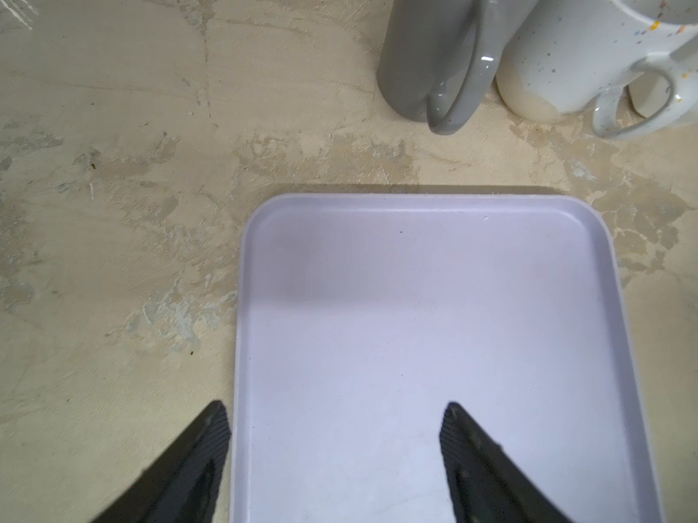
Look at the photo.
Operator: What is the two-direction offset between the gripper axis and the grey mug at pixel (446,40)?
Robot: Move the gripper 6.5 centimetres to the right and 11.4 centimetres up.
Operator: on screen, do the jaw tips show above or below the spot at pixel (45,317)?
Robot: In the shot, the jaw tips are below the spot at pixel (45,317).
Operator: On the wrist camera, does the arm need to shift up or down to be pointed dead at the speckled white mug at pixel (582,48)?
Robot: The answer is up.
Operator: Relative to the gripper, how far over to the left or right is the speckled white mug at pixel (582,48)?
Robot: 15.0 centimetres to the right, approximately.
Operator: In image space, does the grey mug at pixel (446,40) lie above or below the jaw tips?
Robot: In the photo, the grey mug at pixel (446,40) is above the jaw tips.
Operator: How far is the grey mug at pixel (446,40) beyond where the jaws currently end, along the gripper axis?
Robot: Close to 13.9 centimetres.
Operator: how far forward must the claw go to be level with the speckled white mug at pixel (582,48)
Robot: Approximately 14.5 centimetres.
